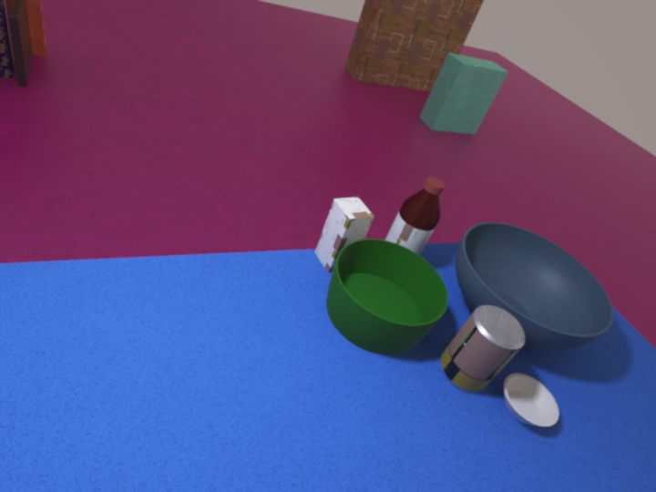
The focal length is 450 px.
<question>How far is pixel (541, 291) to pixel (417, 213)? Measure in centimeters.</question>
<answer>31</answer>
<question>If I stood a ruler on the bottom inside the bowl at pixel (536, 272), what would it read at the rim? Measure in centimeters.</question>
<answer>10</answer>
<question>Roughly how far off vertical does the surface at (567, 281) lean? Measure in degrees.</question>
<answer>22</answer>
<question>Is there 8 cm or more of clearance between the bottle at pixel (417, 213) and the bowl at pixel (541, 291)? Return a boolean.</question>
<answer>False</answer>
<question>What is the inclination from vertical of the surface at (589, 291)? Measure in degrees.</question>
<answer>9</answer>
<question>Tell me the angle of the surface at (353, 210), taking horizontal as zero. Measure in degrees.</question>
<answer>0</answer>
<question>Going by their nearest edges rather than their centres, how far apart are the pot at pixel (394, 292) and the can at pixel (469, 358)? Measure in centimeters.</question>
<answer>3</answer>
